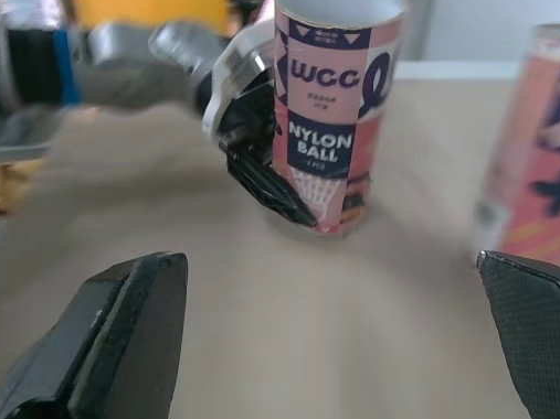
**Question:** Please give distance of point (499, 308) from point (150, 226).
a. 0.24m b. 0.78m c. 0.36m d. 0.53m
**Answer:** a.

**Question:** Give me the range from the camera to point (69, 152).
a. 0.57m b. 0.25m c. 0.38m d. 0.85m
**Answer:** c.

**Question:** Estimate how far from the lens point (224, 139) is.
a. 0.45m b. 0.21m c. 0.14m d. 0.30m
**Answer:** d.

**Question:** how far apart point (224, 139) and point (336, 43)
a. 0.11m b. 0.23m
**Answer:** a.

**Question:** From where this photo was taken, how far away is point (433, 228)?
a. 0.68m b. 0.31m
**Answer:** b.

